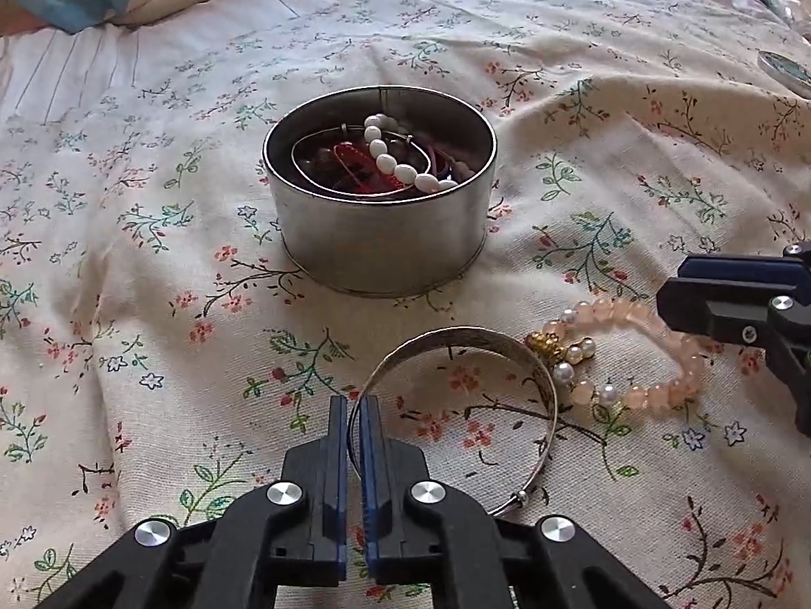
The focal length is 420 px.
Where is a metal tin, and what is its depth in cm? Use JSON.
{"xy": [395, 247], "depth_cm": 15.3}
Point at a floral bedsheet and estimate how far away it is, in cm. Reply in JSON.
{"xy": [98, 343], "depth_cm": 17.1}
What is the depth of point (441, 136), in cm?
19.5
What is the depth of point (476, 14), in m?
0.307
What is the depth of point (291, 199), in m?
0.153
